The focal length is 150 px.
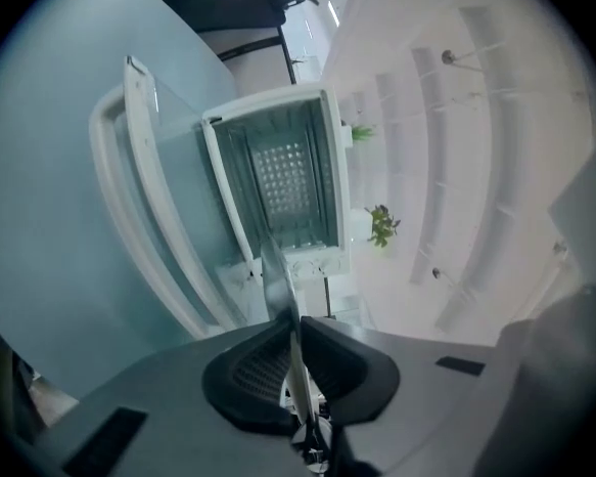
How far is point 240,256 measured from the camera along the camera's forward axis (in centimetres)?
35.6

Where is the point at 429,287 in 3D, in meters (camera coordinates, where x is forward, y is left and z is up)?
(3.026, -3.218, -1.165)

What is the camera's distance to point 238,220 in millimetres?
320

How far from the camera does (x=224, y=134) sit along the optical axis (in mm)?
273

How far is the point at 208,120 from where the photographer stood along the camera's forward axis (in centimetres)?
22.2

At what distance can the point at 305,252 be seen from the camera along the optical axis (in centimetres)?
35.5

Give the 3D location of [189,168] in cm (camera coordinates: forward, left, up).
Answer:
(19.9, 16.8, 11.0)

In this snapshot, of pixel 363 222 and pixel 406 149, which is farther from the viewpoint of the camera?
pixel 406 149

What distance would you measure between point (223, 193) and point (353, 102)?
5243 mm

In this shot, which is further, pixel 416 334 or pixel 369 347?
pixel 416 334

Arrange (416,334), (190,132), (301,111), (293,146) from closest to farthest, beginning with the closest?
(190,132)
(301,111)
(293,146)
(416,334)

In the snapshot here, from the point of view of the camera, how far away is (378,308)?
3.483m

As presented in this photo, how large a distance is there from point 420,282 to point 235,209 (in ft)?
15.103

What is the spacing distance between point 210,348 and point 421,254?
4.386 m

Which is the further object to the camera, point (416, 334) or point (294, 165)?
point (416, 334)

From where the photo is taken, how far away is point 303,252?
0.356m

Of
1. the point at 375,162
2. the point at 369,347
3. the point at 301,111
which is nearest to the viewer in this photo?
the point at 369,347

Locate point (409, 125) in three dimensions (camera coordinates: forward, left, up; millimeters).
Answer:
(2453, -2373, 2397)

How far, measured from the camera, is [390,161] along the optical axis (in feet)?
11.203

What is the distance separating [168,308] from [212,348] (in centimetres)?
11.3

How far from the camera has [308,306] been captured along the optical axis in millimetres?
1127

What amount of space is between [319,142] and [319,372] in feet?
1.185

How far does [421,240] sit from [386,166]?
2066 mm
